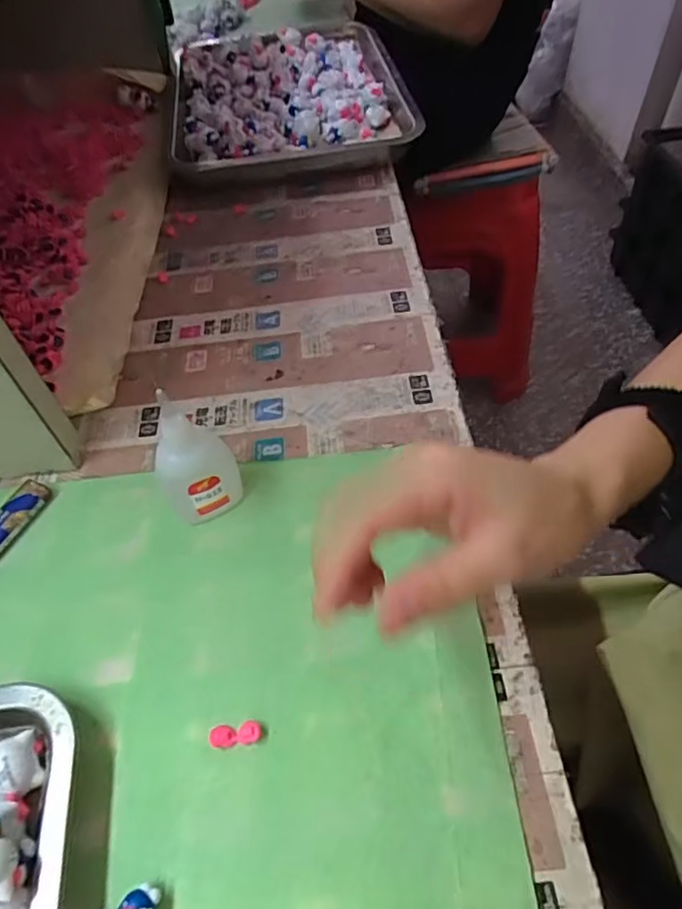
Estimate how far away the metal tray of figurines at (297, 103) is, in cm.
65.5
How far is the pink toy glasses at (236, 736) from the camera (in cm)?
27.5
